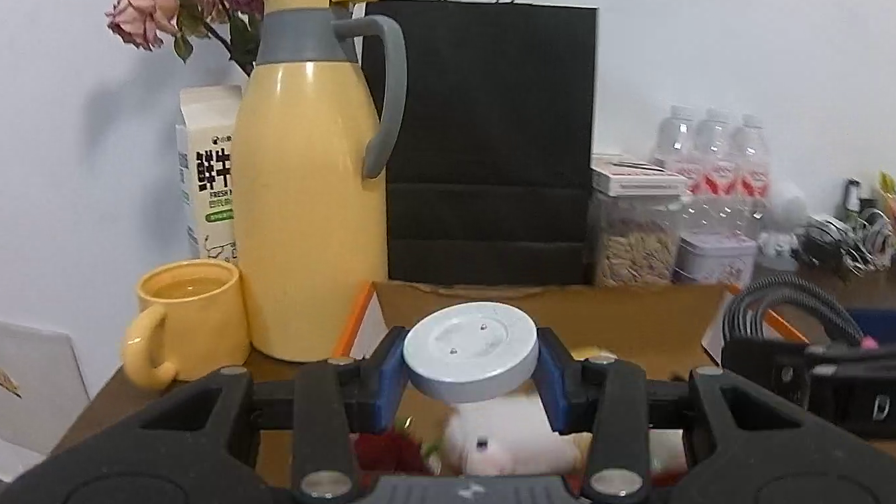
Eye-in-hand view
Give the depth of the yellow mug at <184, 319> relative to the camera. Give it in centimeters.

33.7 centimeters

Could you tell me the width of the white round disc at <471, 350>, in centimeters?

3.5 centimeters

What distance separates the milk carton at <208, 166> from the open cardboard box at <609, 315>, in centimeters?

40.0 centimeters

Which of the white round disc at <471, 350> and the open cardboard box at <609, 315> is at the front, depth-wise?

the white round disc

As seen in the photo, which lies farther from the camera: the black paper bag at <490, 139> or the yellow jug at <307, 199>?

the black paper bag

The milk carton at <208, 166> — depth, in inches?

17.0 inches

